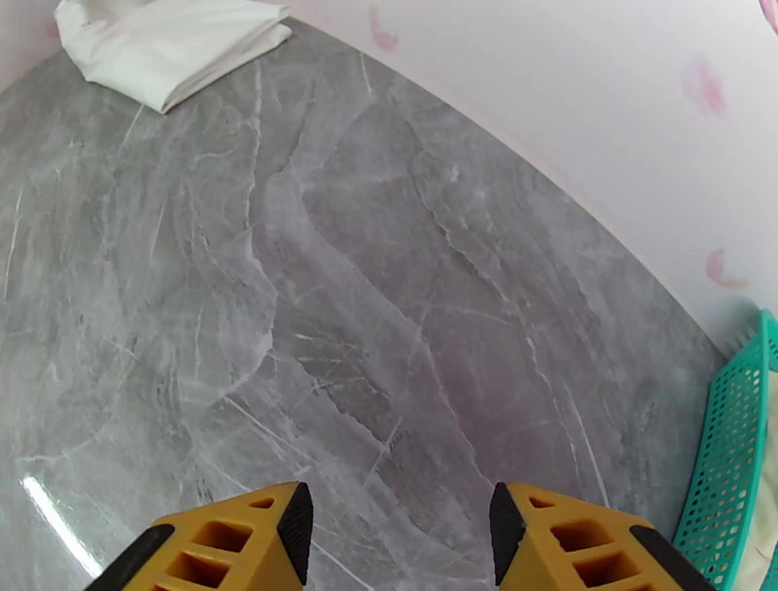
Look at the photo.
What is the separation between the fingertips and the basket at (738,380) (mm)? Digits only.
397

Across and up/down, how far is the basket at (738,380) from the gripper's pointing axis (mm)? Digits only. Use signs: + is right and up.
339, -124

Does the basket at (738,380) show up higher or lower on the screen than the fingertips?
higher

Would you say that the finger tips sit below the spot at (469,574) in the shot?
no

